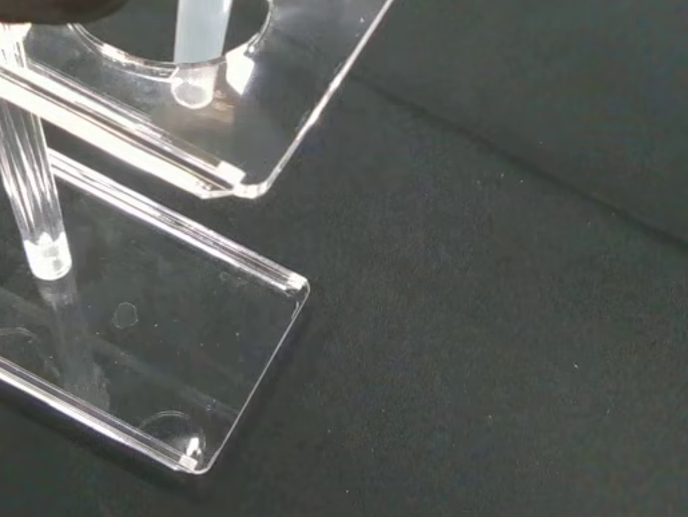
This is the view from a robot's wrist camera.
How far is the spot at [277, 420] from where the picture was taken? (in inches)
Its depth is about 13.0 inches.
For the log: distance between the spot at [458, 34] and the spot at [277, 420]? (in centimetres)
Somewhere around 24.6 centimetres.
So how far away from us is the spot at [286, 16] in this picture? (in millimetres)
Roughly 184 millimetres.
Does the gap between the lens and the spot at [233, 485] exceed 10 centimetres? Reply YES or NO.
YES
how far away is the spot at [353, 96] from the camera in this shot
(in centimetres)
I'd estimate 42.1 centimetres.
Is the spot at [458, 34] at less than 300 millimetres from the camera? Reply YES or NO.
NO
